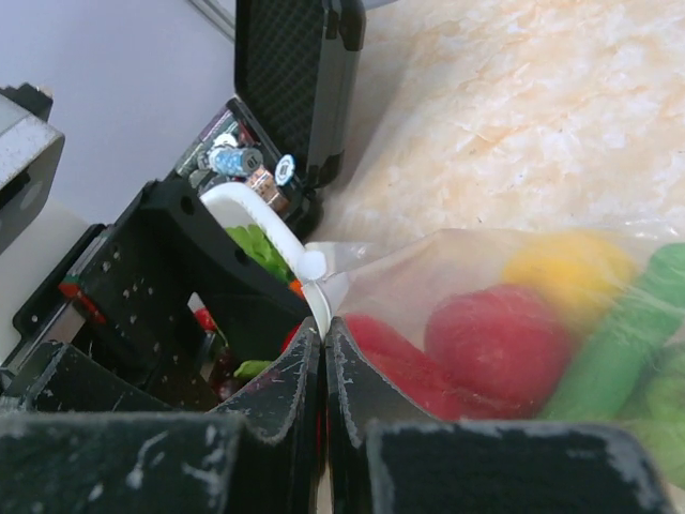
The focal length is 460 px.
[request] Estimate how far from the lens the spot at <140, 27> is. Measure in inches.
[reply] ~31.7 inches
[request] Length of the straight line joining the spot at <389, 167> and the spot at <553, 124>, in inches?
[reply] ~7.3 inches
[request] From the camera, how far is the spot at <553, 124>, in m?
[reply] ~0.442 meters
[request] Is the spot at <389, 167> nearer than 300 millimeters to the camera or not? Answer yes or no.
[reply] No
